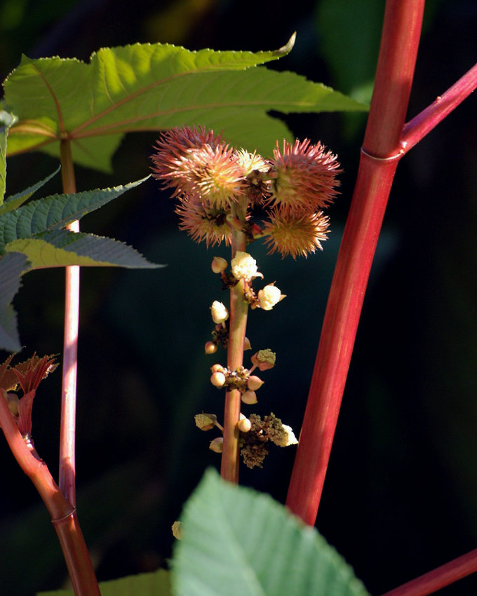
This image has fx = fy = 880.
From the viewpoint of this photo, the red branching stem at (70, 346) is thirty-six centimetres away.
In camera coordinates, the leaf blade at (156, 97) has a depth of thirty-nine centimetres.
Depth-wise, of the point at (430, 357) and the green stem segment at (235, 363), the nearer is the green stem segment at (235, 363).
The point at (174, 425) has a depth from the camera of fifty centimetres.
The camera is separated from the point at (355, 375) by forty-eight centimetres.
